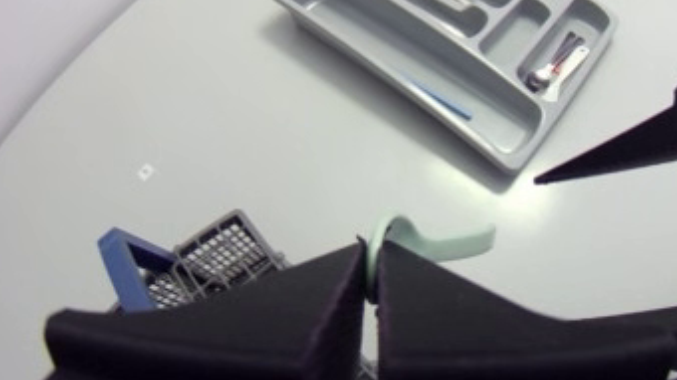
[request] depth of the surface at (257, 162)
Report lengths in mm.
[reply] 488 millimeters.
[request] In this image, is the surface at (568, 78) over 300 millimeters away from the camera? (Y/N)
[reply] Y.
[request] What is the direct line distance between the surface at (24, 227) and the surface at (570, 134), in mm?
[reply] 687 millimeters.
[request] How much farther off is the surface at (570, 134) than the surface at (644, 301), in mm?
[reply] 81 millimeters.
[request] what is distance of the surface at (24, 227) to the camera
Report lengths in mm.
[reply] 494 millimeters.
